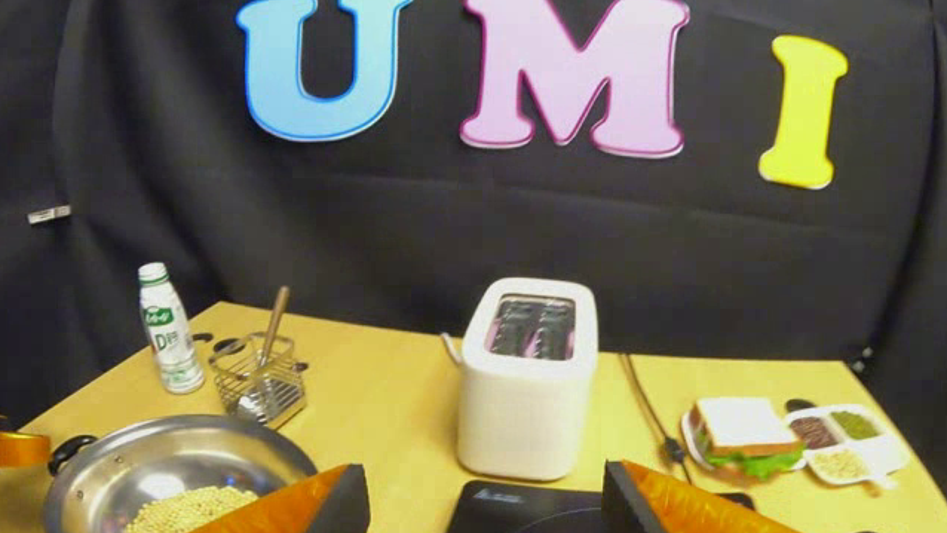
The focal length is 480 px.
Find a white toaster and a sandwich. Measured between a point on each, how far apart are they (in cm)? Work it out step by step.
White toaster: pixel (532, 348), depth ~ 45.0 cm
Sandwich: pixel (742, 437), depth ~ 43.2 cm
Gap in the image plane ~ 26.5 cm
Depth gap = 45.0 - 43.2 = 1.8 cm
Distance = sqrt(gap in the image plane**2 + depth gap**2) = sqrt(26.5**2 + 1.8**2) = 26.6 cm
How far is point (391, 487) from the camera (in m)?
0.44
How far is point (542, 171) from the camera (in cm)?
78.1
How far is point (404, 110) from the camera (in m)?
0.77
